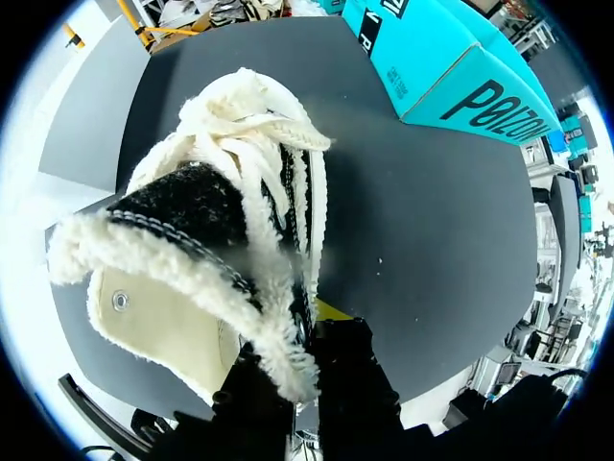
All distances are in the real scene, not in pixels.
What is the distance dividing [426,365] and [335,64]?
442 millimetres

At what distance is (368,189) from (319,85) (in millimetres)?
145

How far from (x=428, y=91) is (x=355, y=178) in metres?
0.128

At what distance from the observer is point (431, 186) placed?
21.3cm

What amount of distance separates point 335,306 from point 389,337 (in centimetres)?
8.2

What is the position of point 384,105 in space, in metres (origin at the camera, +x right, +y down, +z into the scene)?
(0.098, -0.158, 0.214)

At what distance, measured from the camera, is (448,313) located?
0.684 feet

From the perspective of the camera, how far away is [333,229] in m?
0.200

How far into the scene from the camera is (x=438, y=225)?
0.211m

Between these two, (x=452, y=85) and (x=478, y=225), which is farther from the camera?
(x=478, y=225)

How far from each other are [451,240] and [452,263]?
0.099ft

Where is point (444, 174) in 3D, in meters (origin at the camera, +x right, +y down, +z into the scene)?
(0.180, -0.071, 0.216)

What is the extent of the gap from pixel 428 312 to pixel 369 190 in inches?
6.63

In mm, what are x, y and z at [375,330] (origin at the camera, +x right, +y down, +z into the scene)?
(76, 116, 199)

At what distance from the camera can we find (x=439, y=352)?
0.206 meters

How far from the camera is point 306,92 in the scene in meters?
0.205

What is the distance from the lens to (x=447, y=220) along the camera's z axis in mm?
213

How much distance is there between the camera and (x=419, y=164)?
0.699 ft

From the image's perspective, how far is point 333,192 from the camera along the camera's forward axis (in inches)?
7.93

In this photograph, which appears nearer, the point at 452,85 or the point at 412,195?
the point at 452,85

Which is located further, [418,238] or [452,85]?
[418,238]
